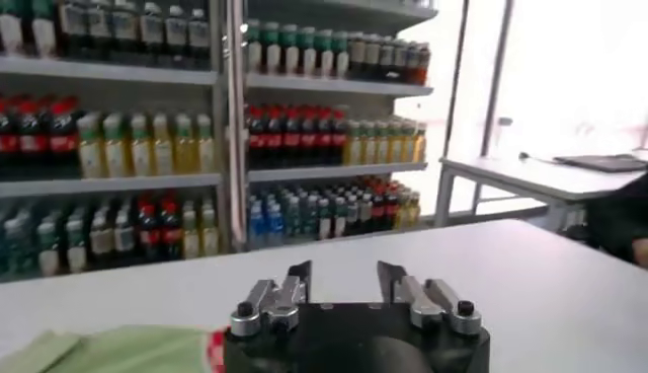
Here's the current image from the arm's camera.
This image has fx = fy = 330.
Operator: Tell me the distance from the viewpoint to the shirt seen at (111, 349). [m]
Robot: 0.331
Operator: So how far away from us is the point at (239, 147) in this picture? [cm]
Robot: 113.9
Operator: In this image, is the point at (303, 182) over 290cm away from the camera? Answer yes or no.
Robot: No
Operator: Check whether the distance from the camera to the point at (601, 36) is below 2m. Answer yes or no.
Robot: No
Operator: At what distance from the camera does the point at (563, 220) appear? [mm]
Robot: 1047
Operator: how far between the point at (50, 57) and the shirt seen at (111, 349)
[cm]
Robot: 103.9
